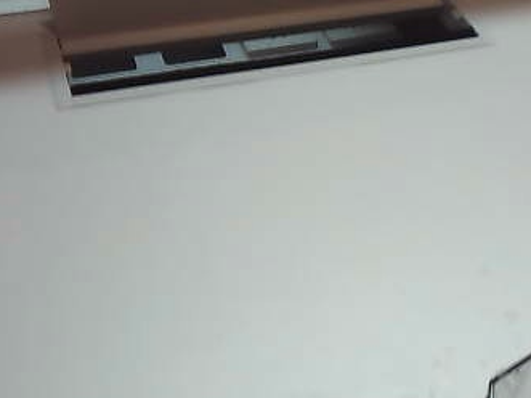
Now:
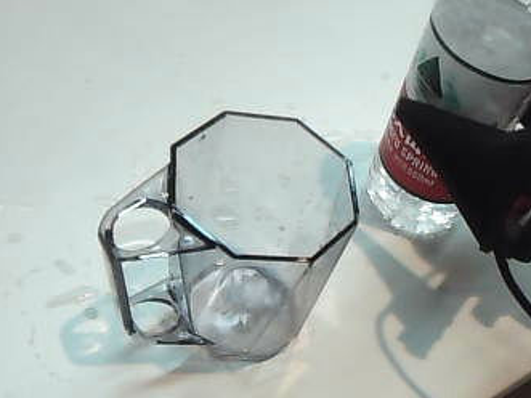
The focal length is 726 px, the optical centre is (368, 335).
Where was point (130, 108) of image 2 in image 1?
[438, 318]
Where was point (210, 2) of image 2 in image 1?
[515, 223]
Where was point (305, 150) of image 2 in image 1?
out of view
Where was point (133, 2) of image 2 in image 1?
[448, 223]
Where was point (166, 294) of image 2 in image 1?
out of view
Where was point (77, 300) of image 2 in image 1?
out of view
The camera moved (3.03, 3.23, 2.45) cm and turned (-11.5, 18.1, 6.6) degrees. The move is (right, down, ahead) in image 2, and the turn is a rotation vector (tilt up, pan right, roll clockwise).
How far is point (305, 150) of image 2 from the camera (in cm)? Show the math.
In image 1: out of view, so can't triangulate
Depth by eye: about 33.5 cm
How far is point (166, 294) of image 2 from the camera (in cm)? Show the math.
In image 1: out of view, so can't triangulate
Depth by eye: about 36.5 cm
